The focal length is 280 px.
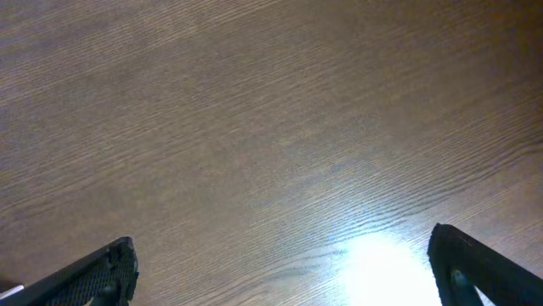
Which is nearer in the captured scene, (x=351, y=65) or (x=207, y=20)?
(x=207, y=20)

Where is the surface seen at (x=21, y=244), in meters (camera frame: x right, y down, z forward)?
(-0.232, 0.086, 0.255)

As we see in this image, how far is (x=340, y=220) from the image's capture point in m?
0.300

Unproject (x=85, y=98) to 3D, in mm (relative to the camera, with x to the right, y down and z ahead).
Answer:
(-177, -52, 263)

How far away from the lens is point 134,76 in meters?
0.269

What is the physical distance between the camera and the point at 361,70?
30.3cm

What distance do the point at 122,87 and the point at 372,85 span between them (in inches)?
10.29

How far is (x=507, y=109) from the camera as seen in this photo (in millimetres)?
330

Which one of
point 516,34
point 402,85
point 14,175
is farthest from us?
point 516,34

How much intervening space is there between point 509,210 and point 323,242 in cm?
23.7

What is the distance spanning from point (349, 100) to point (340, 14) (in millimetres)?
95

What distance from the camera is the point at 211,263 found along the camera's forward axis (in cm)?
28.1

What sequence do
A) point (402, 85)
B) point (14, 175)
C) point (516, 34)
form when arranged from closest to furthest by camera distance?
point (14, 175)
point (402, 85)
point (516, 34)

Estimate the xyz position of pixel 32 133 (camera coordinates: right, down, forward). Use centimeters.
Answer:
(-22.2, -1.7, 25.6)

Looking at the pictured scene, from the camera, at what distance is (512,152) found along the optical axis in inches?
13.05

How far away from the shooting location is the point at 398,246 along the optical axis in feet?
1.017

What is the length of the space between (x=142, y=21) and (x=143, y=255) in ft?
0.757

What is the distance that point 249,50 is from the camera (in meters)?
0.285

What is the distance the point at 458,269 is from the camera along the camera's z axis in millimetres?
75

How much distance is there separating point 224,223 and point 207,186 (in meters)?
0.041

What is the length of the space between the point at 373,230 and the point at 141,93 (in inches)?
11.22

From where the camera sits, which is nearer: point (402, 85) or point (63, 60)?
point (63, 60)

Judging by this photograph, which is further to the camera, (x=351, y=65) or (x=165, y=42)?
(x=351, y=65)
